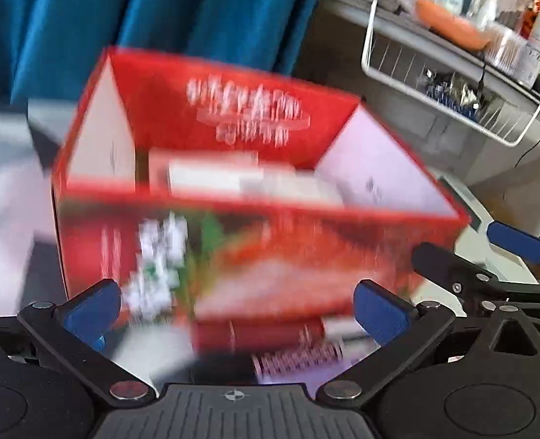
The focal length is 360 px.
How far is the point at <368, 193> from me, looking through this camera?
385 millimeters.
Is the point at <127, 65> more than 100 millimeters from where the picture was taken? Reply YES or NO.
YES.
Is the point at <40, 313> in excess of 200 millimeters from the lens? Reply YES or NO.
NO.
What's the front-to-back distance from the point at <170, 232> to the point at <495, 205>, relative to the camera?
930 millimeters.
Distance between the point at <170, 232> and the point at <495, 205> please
1274 millimeters.
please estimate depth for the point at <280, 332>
268 millimeters.
